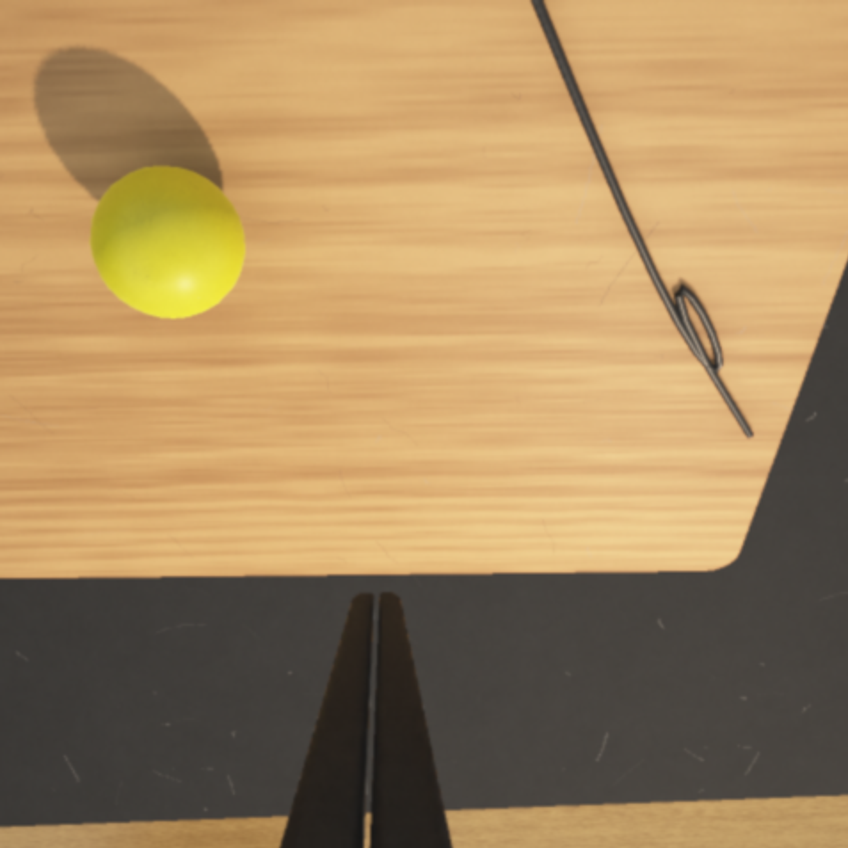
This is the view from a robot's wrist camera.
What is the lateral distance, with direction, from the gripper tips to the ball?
5.8 cm to the left
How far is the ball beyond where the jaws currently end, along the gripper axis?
~10.6 cm
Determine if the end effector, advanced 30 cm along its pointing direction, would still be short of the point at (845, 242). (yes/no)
no
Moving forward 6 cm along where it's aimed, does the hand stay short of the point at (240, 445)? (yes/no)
yes
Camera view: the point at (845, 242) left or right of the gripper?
right
